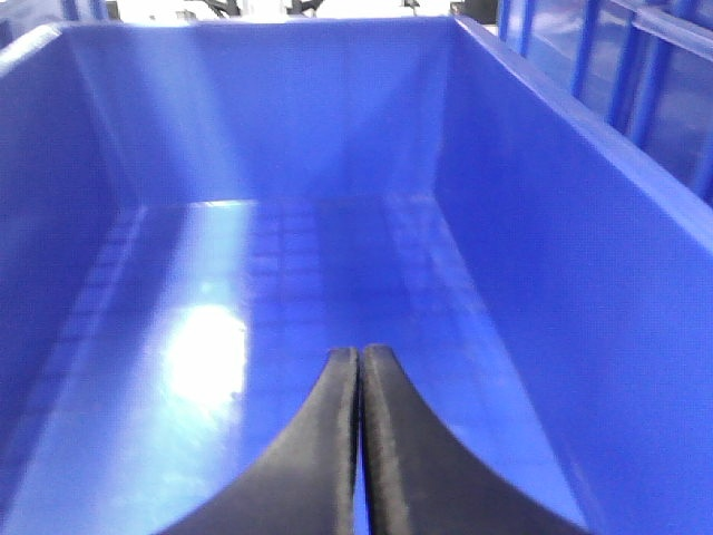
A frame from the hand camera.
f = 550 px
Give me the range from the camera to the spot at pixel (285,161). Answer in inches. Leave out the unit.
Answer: 20.7
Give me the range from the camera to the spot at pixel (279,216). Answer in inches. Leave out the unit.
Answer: 20.6
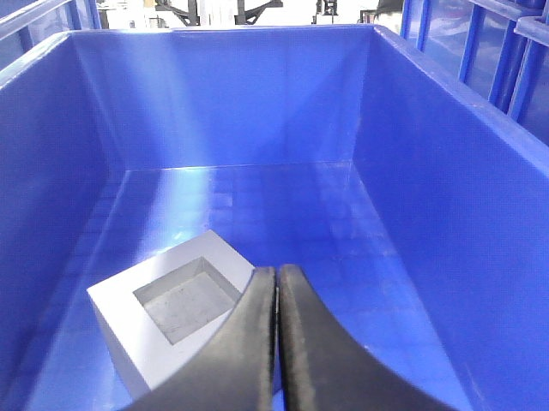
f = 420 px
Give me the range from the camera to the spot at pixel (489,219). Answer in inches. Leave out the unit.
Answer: 10.0
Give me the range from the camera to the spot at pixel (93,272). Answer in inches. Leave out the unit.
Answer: 15.2
